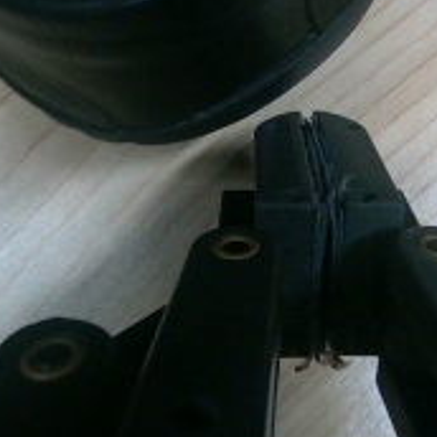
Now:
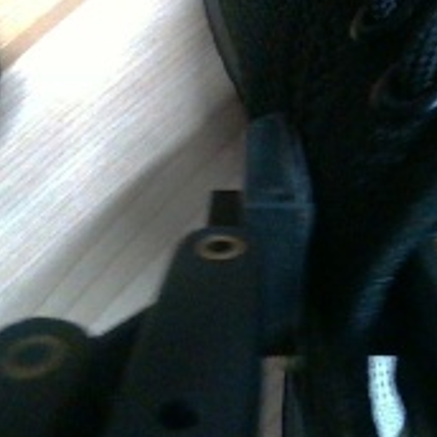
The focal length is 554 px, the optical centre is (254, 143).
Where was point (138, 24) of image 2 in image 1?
out of view
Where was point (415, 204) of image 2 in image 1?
moved
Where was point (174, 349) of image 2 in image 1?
on the gripper
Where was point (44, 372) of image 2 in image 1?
on the gripper
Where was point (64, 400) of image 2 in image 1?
on the gripper
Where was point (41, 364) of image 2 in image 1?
on the gripper
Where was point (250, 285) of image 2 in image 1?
on the gripper
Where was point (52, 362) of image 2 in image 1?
on the gripper
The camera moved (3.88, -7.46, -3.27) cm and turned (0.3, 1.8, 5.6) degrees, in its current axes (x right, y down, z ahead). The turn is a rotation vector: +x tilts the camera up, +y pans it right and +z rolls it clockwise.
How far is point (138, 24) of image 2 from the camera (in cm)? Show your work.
Match in image 1: out of view, so can't triangulate
Estimated depth: about 18.3 cm
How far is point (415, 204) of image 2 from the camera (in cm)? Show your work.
Match in image 1: it moved, so can't triangulate
Estimated depth: about 7.6 cm
